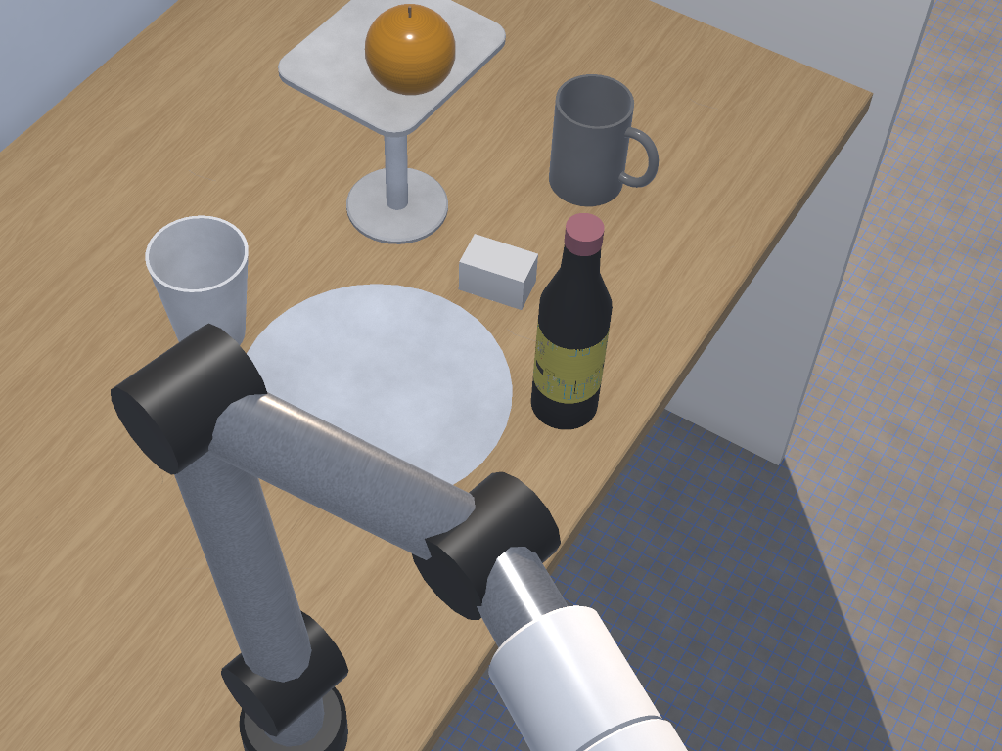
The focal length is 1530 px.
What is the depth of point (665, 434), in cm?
236.4
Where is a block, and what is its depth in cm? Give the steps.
Location: (497, 272)
Opposite edges: (461, 259), (534, 283)
Size in the image = √((534 - 461)² + (283 - 259)²) = 77 px
Actual size ≈ 7.2 cm
Distance = focal length · actual size / size in the image = 1530 · 7.2 / 77 = 143.1 cm
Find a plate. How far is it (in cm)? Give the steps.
Location: (392, 374)
Opposite edges: (287, 311), (507, 420)
Size in the image = √((507 - 287)² + (420 - 311)²) = 246 px
Actual size ≈ 23.2 cm
Distance = focal length · actual size / size in the image = 1530 · 23.2 / 246 = 144.3 cm
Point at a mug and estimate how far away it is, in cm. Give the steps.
Location: (595, 150)
Opposite edges: (603, 75), (603, 203)
Size in the image = 203 - 75 = 128 px
Actual size ≈ 12.4 cm
Distance = focal length · actual size / size in the image = 1530 · 12.4 / 128 = 148.2 cm
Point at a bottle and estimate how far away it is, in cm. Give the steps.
Location: (572, 331)
Opposite edges: (538, 316), (609, 326)
Size in the image = √((609 - 538)² + (326 - 316)²) = 72 px
Actual size ≈ 5.8 cm
Distance = focal length · actual size / size in the image = 1530 · 5.8 / 72 = 123.2 cm
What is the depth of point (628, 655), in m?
2.135
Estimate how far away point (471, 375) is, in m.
1.371
